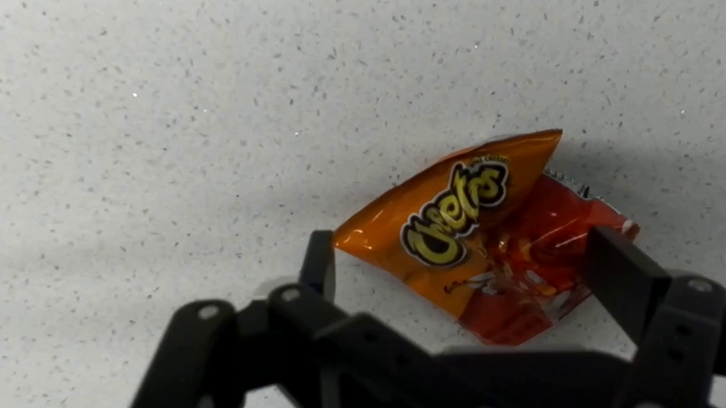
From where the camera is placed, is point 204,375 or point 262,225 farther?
point 262,225

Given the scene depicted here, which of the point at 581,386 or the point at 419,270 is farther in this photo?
the point at 419,270

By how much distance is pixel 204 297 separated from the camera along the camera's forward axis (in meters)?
0.265

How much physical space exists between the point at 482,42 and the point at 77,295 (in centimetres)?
25.7

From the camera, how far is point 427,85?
0.752 feet

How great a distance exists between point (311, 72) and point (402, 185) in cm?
7.3

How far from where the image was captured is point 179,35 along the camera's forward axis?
0.730 ft

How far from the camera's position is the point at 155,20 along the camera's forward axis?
0.221m

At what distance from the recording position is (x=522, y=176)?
7.75 inches

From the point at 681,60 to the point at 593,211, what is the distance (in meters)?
0.090

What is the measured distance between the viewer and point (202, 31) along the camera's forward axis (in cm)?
22.2

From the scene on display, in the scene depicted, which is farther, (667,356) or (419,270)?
(419,270)

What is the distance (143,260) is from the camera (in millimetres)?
259

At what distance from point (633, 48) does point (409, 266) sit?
0.154m

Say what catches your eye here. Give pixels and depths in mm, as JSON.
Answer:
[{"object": "packet", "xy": [483, 240], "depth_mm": 214}]

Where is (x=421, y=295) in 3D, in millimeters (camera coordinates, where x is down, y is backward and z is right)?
(49, -247, 31)

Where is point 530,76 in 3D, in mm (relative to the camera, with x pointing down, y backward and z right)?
(-64, -228, 83)

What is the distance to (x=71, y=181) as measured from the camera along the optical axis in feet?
0.803
